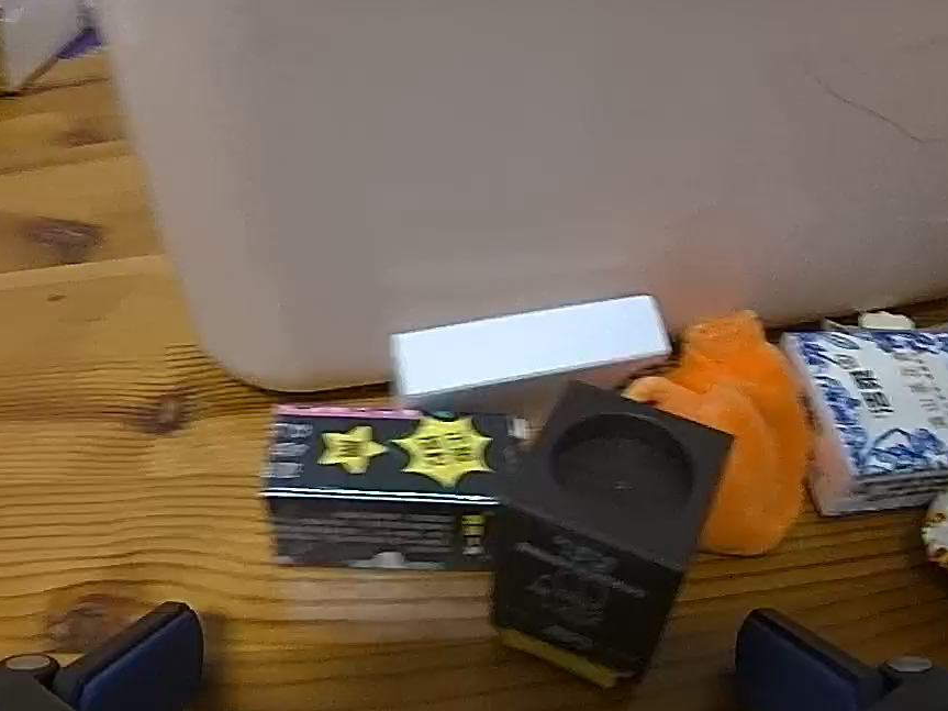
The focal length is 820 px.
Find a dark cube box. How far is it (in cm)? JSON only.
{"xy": [605, 536], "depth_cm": 12.5}
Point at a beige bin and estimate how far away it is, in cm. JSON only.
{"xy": [579, 137], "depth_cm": 15.6}
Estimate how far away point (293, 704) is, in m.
0.15
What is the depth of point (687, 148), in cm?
16.3
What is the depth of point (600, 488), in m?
0.14
